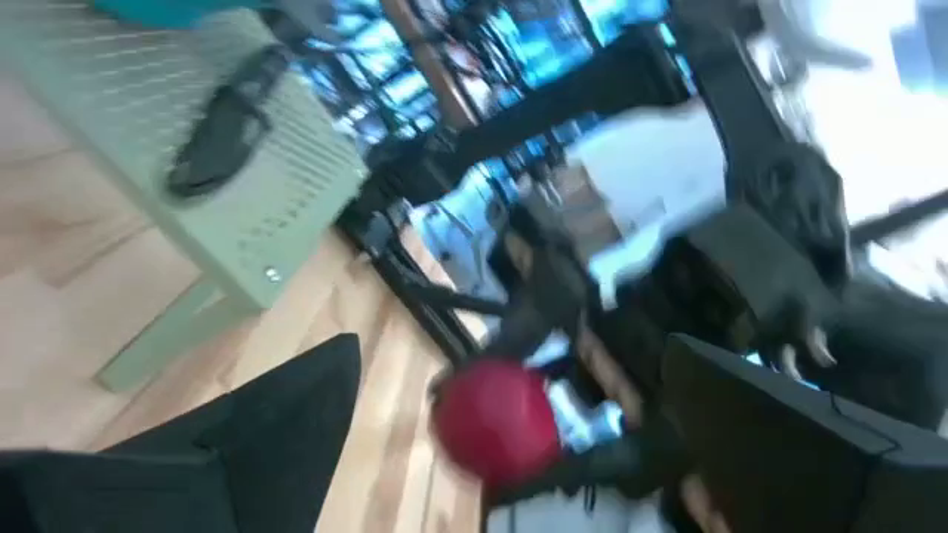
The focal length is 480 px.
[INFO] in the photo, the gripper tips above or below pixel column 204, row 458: above
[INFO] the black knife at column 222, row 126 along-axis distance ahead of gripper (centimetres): 16.9
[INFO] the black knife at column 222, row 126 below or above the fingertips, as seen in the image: above
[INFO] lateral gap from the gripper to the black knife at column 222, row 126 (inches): 5.8 left
